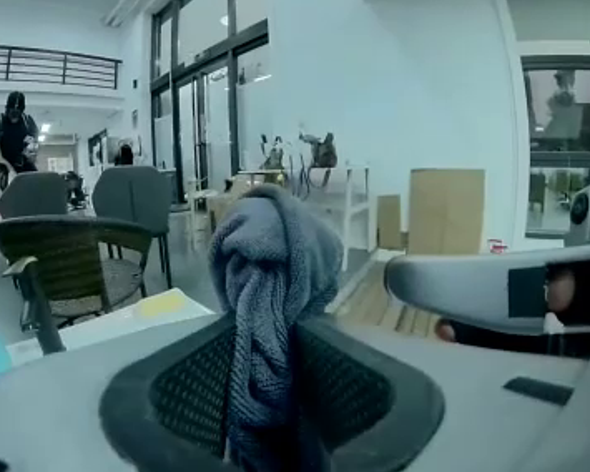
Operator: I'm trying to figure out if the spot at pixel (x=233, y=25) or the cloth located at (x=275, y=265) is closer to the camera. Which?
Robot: The cloth located at (x=275, y=265)
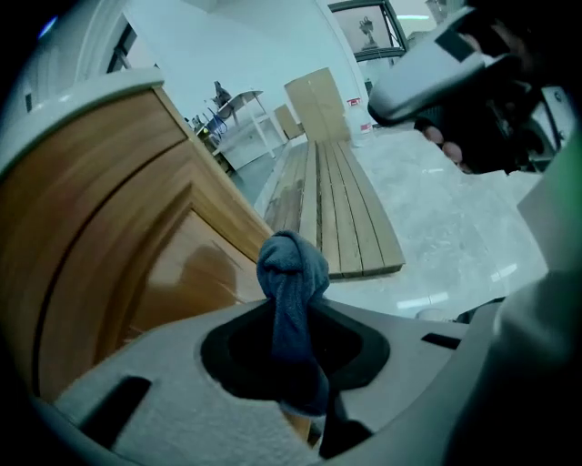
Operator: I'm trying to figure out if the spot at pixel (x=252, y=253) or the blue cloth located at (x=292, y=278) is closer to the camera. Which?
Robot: The blue cloth located at (x=292, y=278)
